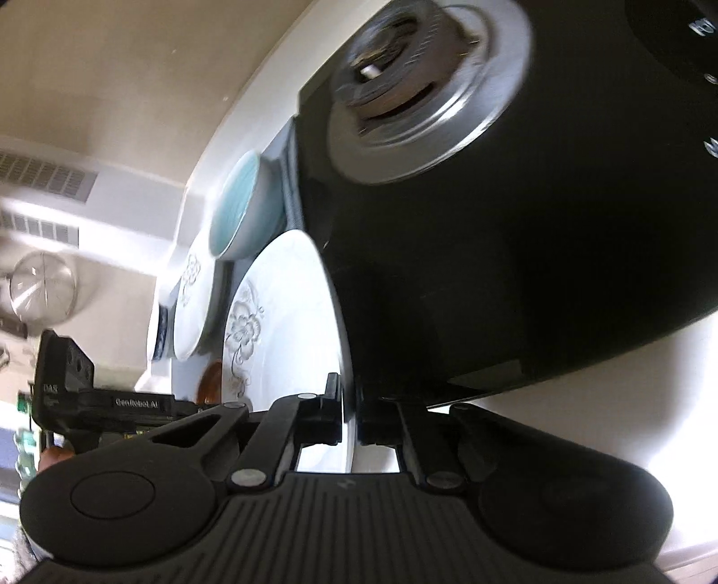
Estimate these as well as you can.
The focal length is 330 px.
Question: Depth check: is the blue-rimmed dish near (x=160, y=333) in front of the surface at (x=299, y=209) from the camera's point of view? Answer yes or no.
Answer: no

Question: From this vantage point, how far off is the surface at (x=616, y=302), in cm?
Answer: 10 cm

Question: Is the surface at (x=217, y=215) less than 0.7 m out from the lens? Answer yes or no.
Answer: yes

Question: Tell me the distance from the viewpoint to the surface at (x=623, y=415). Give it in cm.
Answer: 9 cm

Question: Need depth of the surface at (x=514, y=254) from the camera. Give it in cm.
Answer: 14 cm

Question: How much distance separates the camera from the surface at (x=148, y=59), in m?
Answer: 0.35 m

